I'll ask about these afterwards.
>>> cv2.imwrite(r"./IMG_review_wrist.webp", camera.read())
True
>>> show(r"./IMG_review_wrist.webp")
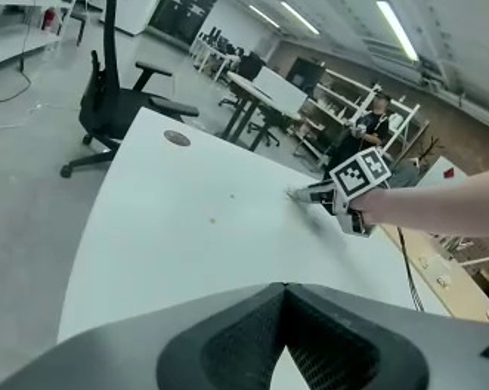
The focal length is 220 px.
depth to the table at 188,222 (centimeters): 30
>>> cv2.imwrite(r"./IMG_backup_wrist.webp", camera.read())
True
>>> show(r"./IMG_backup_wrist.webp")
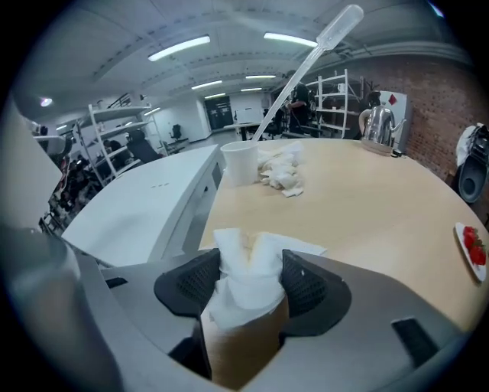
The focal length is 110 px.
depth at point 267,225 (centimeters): 14
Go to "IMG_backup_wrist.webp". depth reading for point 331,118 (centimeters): 265
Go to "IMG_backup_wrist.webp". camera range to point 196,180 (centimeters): 29
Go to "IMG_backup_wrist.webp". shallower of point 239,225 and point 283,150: point 239,225
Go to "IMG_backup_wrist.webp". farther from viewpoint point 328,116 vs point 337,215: point 328,116
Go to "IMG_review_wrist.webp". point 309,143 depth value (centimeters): 413
